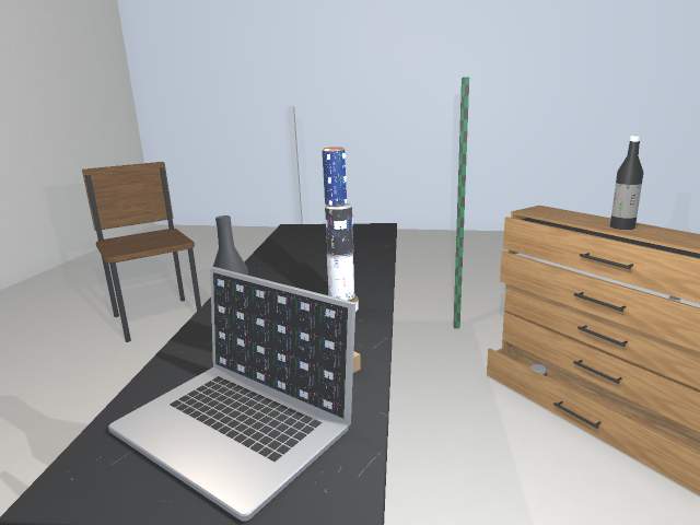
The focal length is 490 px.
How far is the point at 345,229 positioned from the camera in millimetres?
1172

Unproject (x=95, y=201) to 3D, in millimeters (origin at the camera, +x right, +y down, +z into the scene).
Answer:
(-1368, -327, 2637)

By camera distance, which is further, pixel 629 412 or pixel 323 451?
pixel 629 412

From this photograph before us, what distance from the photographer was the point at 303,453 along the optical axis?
2.446ft

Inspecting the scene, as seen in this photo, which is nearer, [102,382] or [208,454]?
[208,454]

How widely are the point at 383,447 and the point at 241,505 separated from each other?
231mm

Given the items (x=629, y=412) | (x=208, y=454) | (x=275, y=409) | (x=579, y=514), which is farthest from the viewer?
(x=629, y=412)

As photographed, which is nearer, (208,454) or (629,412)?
(208,454)

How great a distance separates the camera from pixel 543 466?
158.5 cm

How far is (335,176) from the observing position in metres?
1.135

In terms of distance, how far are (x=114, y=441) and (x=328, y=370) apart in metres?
0.372

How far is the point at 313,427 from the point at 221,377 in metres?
0.249

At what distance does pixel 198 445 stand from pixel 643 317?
1.372 meters

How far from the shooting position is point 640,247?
1.487 m

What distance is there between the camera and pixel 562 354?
1853 mm

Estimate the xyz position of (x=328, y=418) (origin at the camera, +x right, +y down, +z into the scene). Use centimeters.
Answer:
(-3.6, 26.2, 82.5)

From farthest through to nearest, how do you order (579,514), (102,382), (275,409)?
(102,382), (579,514), (275,409)

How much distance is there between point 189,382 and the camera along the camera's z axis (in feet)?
3.111

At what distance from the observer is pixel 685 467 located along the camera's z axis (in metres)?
1.454

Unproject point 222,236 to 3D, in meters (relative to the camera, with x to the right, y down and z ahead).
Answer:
(-0.259, -0.052, 0.996)

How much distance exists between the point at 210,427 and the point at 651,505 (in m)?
1.332

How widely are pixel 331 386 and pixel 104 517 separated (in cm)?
36.4

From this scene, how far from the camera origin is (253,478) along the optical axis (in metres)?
0.700
